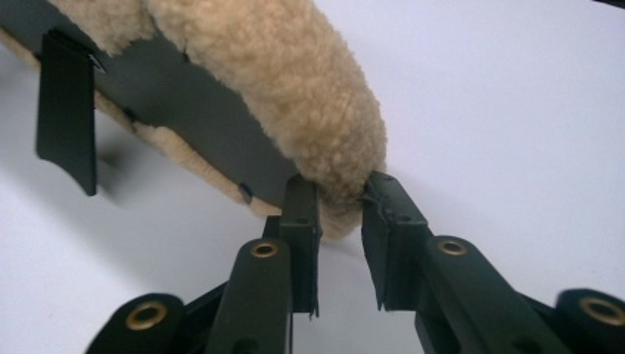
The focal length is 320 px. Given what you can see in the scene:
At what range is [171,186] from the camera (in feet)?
0.620

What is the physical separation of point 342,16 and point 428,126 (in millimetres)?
135

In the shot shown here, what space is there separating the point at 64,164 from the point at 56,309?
0.073m

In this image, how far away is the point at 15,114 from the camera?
213 millimetres

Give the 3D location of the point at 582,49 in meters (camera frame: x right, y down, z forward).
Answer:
(0.236, -0.111, 0.277)

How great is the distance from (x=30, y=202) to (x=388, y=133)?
0.718 feet

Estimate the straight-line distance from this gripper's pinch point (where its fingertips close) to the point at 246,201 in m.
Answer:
0.083

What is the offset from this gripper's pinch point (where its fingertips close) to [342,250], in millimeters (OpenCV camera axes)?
(8, 33, 61)

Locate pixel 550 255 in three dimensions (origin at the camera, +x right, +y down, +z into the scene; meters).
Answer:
(0.132, 0.044, 0.176)

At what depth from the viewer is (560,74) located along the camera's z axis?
0.258 m

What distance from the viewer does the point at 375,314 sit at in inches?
6.17

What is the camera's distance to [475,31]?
0.284 metres

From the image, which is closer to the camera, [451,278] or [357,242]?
[451,278]

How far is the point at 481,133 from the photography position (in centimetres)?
22.1

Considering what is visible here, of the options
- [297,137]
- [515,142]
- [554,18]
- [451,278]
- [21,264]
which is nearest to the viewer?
[451,278]

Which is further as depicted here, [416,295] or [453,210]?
[453,210]

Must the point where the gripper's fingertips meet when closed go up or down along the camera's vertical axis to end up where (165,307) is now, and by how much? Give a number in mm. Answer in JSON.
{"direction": "down", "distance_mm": 18}

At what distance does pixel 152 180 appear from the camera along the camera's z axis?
19.0 centimetres

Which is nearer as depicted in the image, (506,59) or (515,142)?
(515,142)

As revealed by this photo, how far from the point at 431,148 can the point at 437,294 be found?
0.163 metres

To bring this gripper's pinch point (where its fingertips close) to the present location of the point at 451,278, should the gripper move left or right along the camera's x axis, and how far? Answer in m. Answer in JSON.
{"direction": "right", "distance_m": 0.018}

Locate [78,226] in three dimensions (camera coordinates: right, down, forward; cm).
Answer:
(-12.7, 2.7, 17.4)

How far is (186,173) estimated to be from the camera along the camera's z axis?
0.636 ft

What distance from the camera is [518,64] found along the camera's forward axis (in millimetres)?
263

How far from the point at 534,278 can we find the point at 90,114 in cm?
24.6

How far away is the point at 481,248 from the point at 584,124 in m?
0.139

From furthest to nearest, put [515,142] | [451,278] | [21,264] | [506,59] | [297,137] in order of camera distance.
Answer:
1. [506,59]
2. [515,142]
3. [21,264]
4. [297,137]
5. [451,278]
